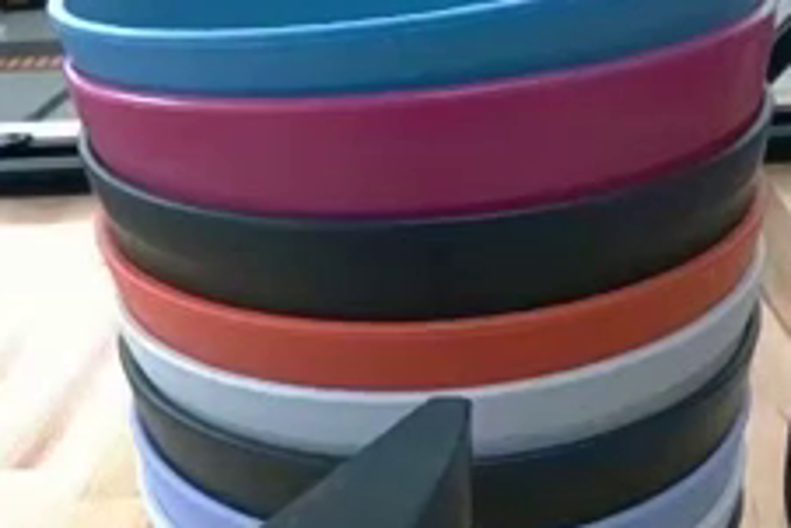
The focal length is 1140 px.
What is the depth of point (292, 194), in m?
0.183
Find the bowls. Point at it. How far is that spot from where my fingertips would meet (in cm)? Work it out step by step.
Where the fingertips would meet: at (651, 459), depth ~ 11.0 cm
Bowls: at (435, 288), depth ~ 18.9 cm
Ahead = object depth - fingertip depth = 18.9 - 11.0 = 7.9 cm
Right of the fingertips ~ -2.9 cm
Down from the fingertips ~ -1.5 cm
Total distance = sqrt(ahead**2 + right**2 + down**2) = sqrt(7.9**2 + (-2.9)**2 + (-1.5)**2) = 8.5 cm
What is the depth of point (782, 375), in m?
0.494
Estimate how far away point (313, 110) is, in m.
0.176
